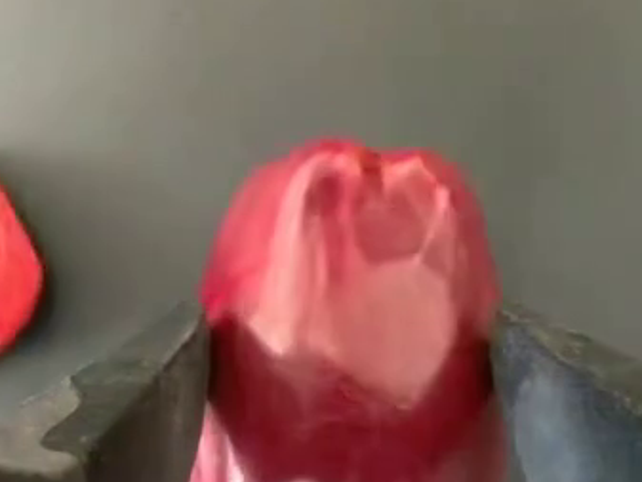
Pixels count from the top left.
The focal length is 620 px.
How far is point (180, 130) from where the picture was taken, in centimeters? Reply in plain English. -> Looking through the camera, point (180, 130) is about 16.9 centimeters away.
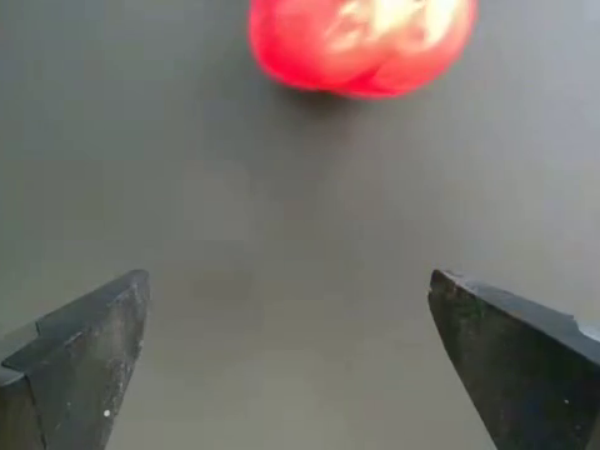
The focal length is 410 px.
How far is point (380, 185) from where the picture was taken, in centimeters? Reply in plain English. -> Looking through the camera, point (380, 185) is about 18.3 centimeters away.
